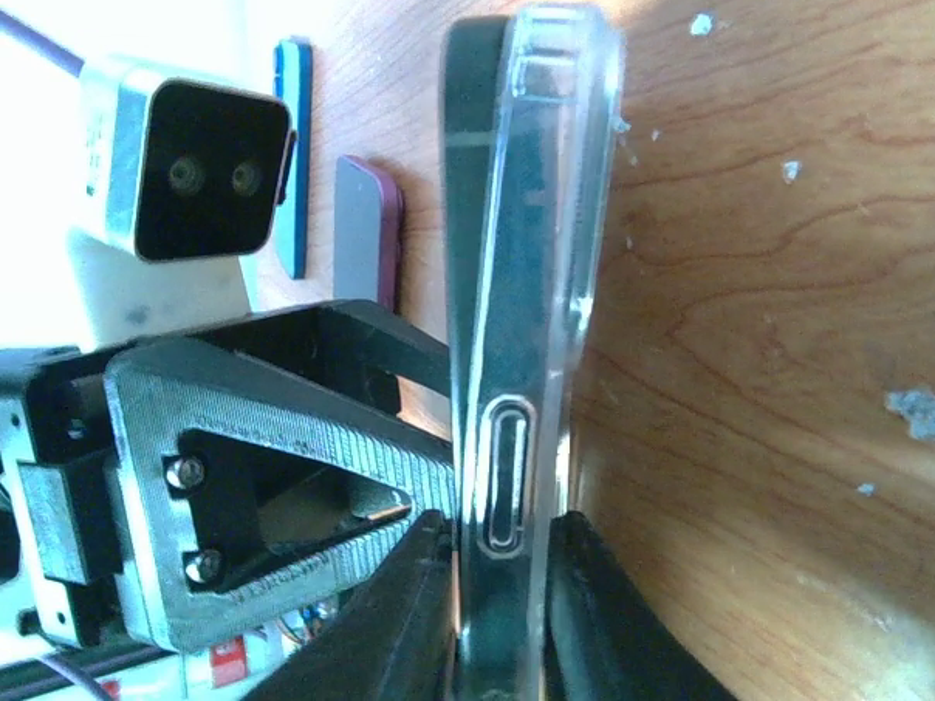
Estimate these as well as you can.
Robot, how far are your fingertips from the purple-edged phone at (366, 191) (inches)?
7.1in
